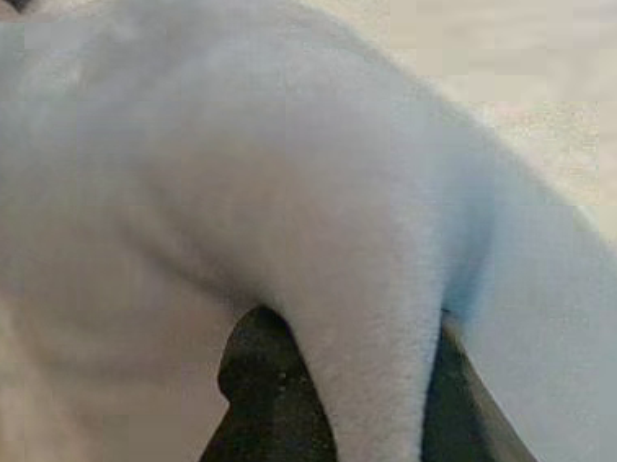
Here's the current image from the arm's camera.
1. Find the real distance, not the image one, between pixel 495,26 and the pillow near 368,368. Report lengths in mm.
roughly 505 millimetres
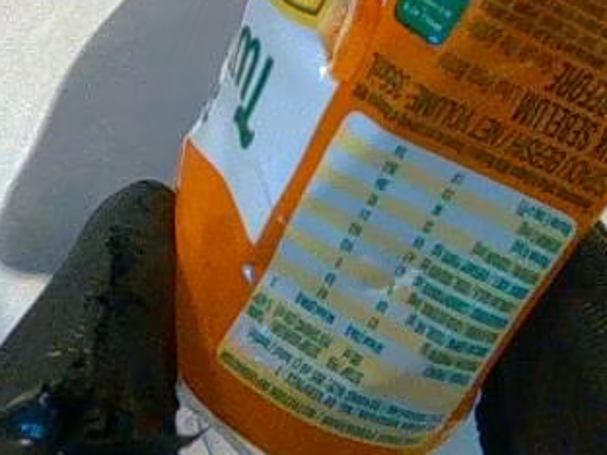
2. Find the real distance, not the image one, between pixel 283,61 and pixel 230,86. Report lengths in mm.
roughly 8 millimetres
